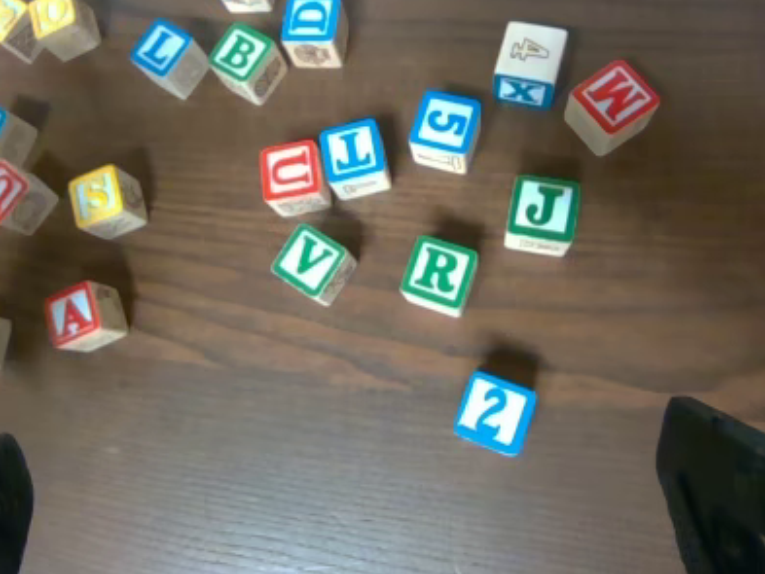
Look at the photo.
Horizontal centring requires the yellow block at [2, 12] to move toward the right.
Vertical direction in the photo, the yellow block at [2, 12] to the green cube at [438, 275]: down.
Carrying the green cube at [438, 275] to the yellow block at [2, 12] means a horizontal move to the left in the frame.
